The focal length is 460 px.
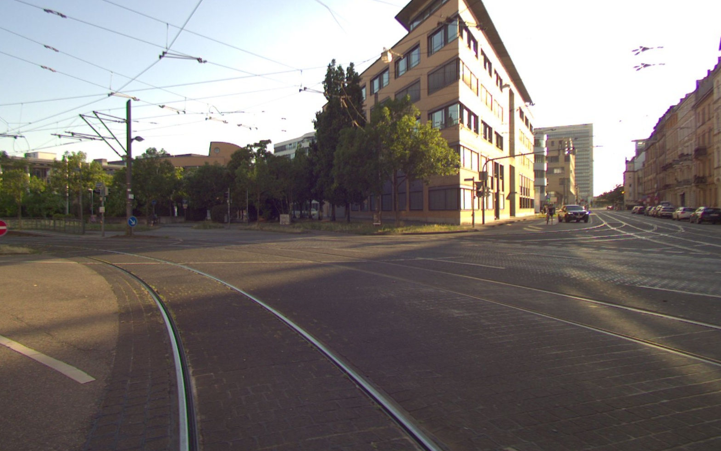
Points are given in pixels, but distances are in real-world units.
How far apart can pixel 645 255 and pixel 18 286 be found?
602 inches

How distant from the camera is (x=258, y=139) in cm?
5437

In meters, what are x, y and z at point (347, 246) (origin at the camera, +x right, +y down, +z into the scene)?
(-0.51, 0.76, 17.51)

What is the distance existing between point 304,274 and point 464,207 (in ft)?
105

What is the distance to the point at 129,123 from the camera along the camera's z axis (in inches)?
1067

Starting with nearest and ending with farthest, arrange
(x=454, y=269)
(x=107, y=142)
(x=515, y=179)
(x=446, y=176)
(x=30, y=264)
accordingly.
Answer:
(x=454, y=269) < (x=30, y=264) < (x=107, y=142) < (x=446, y=176) < (x=515, y=179)

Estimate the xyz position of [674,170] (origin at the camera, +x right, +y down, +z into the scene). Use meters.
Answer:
(53.17, -9.11, 82.12)

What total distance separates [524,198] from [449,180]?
1748 inches

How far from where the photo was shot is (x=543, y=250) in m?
14.9

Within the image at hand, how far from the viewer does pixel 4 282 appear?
917 cm

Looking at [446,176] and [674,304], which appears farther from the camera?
[446,176]

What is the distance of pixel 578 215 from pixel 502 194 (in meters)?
15.0

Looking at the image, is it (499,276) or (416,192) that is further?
(416,192)

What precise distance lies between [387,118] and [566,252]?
1868 cm

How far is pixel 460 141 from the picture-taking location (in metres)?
38.4

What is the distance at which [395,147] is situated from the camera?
3028 centimetres

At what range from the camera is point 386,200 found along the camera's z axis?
52.8m

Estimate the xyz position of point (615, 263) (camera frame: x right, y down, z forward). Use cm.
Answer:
(611, 88, 1161)

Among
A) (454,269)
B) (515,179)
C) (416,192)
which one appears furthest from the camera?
(515,179)

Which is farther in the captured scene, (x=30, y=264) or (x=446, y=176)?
(x=446, y=176)

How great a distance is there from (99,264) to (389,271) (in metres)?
8.14

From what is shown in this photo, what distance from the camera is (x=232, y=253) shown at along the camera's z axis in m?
14.8

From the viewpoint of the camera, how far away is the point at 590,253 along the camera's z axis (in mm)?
13602
